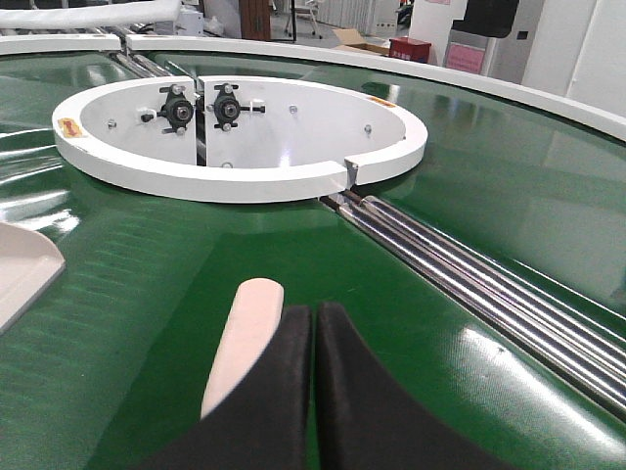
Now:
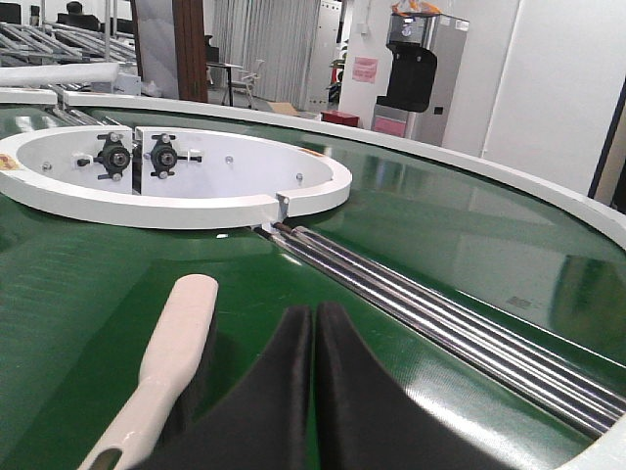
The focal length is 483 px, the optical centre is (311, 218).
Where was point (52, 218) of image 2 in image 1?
[116, 190]
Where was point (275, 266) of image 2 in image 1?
[344, 248]
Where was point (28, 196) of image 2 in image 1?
[92, 166]
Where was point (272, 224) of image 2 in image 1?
[340, 192]
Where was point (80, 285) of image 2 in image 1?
[145, 273]
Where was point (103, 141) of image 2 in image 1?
[165, 94]
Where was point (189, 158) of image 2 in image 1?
[252, 108]
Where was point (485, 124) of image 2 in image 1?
[575, 50]
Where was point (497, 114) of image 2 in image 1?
[590, 37]
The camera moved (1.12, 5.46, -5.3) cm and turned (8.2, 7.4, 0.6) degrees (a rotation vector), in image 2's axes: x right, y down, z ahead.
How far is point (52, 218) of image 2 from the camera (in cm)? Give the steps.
In image 1: (116, 190)
Lens distortion: small
With the camera's turn undone = (116, 190) rotated by (-8.2, -7.4, -0.6) degrees = (38, 262)
Shift in y = 262 - 218 = 44 px
Pixels from centre = 262 - 218 = 44 px
Depth = (focal length · move down - pixels from centre · move ahead) / shift = (483 · 5.46 - 44 · (-5.3)) / 44 = (2637.18 - (-233.2)) / 44 = 2870.38 / 44 = 65.2 cm
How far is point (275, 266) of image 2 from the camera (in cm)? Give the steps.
In image 1: (344, 248)
Lens distortion: small
With the camera's turn undone = (344, 248) rotated by (-8.2, -7.4, -0.6) degrees = (282, 319)
Shift in y = 319 - 266 = 53 px
Pixels from centre = 319 - 218 = 101 px
Depth = (focal length · move down - pixels from centre · move ahead) / shift = (483 · 5.46 - 101 · (-5.3)) / 53 = (2637.18 - (-535.3)) / 53 = 3172.48 / 53 = 59.9 cm
